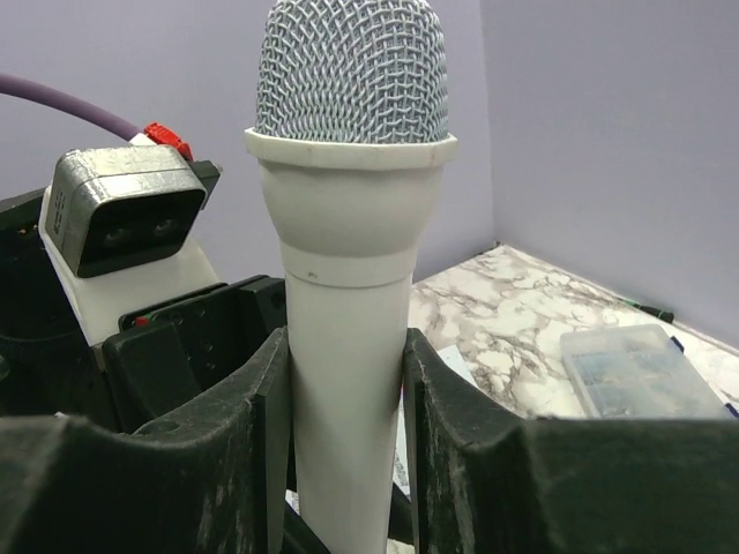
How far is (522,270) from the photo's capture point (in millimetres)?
862

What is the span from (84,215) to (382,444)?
112 mm

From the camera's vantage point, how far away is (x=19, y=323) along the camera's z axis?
19.7cm

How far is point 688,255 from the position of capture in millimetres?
630

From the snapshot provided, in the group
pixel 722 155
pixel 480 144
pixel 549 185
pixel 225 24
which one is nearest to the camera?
pixel 722 155

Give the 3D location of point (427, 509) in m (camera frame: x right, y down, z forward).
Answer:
(0.011, 0.045, 0.089)

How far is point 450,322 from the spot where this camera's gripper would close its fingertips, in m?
0.63

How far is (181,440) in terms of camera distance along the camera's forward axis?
0.215 feet

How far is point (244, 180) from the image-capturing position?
2.305 feet

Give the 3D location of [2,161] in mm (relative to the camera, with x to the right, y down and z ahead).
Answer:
(-449, -145, 542)

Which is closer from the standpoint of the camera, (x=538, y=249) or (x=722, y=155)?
(x=722, y=155)

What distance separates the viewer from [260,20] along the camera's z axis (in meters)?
0.62

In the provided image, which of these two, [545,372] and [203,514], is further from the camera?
[545,372]

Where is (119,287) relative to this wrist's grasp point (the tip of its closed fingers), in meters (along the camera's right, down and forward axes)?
(-0.087, -0.017, 0.015)

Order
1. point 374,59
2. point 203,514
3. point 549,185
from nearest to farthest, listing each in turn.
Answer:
point 203,514 → point 374,59 → point 549,185

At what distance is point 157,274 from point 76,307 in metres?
0.03

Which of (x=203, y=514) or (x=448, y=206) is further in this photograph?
(x=448, y=206)

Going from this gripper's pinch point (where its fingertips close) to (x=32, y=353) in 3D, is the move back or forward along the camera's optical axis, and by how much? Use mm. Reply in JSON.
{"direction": "forward", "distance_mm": 76}

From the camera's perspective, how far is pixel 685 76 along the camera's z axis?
1.800 ft

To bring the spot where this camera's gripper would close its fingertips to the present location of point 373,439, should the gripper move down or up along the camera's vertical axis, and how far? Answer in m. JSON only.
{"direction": "down", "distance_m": 0.026}

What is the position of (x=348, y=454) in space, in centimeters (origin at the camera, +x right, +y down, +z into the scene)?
(-0.7, 5.0, 13.0)

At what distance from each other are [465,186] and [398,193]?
2.802 ft

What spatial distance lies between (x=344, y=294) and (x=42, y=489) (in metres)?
0.08

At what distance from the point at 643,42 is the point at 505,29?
0.26 metres

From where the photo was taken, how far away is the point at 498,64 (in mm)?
805

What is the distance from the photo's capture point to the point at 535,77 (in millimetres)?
746

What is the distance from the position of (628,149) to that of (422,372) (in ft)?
2.25
